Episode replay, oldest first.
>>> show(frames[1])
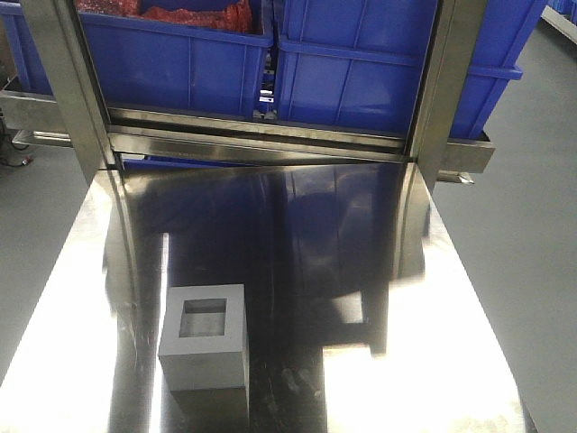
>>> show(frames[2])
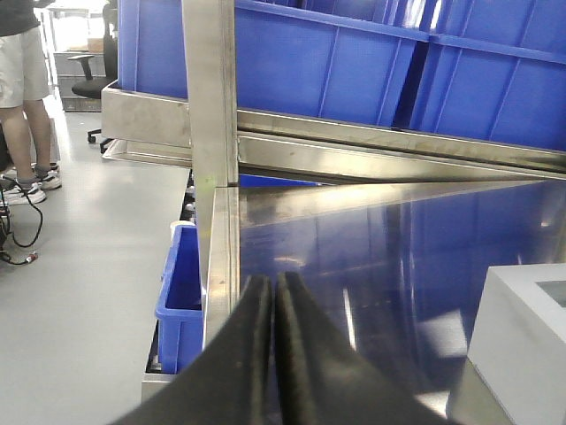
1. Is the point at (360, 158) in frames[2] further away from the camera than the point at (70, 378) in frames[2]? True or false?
False.
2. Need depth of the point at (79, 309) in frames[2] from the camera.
~162 cm.
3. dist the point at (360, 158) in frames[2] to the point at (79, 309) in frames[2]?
~137 cm.
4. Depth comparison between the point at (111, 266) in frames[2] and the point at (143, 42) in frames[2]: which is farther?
The point at (111, 266) in frames[2].
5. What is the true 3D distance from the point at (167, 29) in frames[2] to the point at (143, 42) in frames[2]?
~4 cm.
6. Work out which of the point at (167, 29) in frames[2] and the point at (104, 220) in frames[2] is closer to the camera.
The point at (167, 29) in frames[2].
